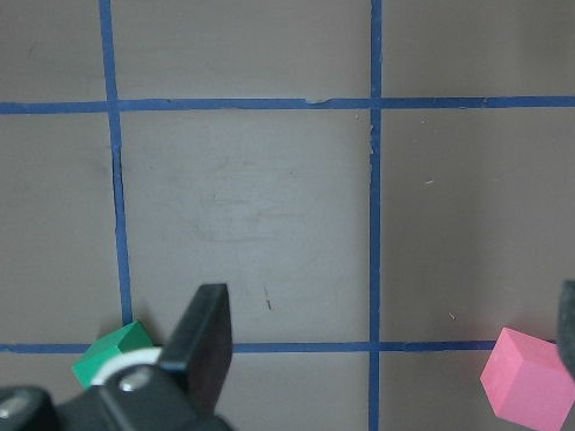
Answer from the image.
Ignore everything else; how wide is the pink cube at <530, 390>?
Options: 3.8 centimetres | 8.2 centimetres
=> 8.2 centimetres
